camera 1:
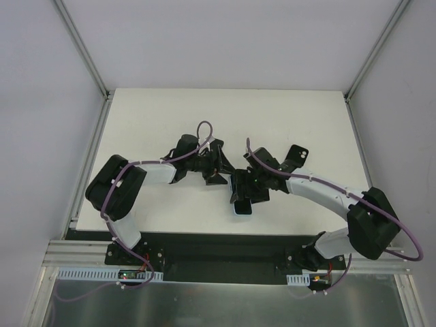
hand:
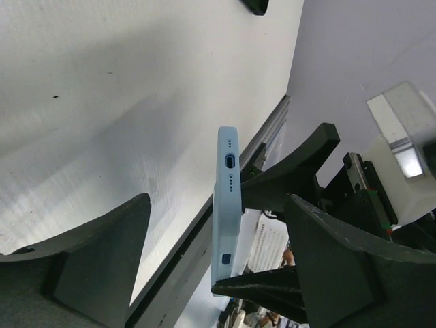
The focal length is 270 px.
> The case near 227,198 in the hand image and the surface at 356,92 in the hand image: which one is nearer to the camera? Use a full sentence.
Of the case near 227,198 in the hand image and the surface at 356,92 in the hand image, nearest the camera position is the case near 227,198 in the hand image.
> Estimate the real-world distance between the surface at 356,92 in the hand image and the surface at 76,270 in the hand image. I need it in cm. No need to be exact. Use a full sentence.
In the real scene, the surface at 356,92 in the hand image and the surface at 76,270 in the hand image are separated by 69cm, point to point.
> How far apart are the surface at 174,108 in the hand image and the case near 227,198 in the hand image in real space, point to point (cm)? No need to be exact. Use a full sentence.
Measured point to point, the surface at 174,108 in the hand image and the case near 227,198 in the hand image are 12cm apart.
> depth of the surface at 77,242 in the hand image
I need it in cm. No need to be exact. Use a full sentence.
In camera coordinates, the surface at 77,242 in the hand image has a depth of 8cm.
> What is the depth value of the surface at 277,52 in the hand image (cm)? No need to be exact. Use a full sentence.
Measured from the camera, the surface at 277,52 in the hand image is 47cm away.
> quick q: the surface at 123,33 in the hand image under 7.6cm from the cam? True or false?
False
